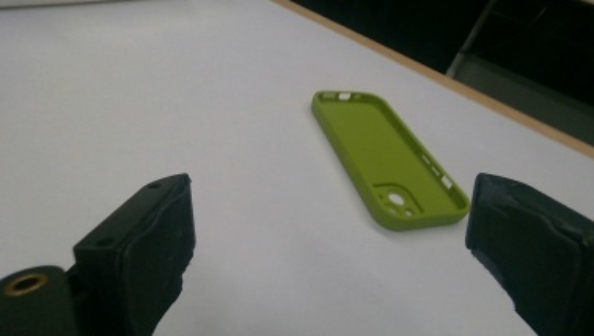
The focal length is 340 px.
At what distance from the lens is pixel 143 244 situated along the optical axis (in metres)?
0.068

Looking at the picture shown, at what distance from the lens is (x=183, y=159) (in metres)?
0.223

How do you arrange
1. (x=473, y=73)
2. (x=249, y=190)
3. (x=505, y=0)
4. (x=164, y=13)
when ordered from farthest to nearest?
(x=473, y=73) → (x=505, y=0) → (x=164, y=13) → (x=249, y=190)

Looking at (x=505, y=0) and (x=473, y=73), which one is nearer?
(x=505, y=0)

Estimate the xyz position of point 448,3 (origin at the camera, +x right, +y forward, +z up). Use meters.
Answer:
(0.690, 1.541, 0.747)

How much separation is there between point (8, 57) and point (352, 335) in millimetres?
312

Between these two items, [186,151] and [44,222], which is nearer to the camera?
[44,222]

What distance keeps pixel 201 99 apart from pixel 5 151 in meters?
0.131

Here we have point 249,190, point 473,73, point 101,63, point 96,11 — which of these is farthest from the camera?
point 473,73

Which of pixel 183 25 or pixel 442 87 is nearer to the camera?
pixel 183 25

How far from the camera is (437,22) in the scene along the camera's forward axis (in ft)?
5.271

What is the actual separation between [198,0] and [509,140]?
1.340 ft

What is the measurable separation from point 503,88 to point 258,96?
165.5 centimetres

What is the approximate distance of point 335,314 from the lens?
0.549 ft

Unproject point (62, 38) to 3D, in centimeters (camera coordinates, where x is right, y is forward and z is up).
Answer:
(-20.5, 29.8, 11.3)

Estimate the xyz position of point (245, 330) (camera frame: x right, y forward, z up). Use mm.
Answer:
(-23, 152, -73)

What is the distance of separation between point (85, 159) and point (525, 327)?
27.0cm

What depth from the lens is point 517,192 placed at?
8.1 cm

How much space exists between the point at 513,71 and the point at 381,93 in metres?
1.598

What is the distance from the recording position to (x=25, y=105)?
22.5 cm

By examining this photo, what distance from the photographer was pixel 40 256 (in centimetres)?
15.5

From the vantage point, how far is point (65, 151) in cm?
20.4

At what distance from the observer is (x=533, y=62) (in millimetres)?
1605
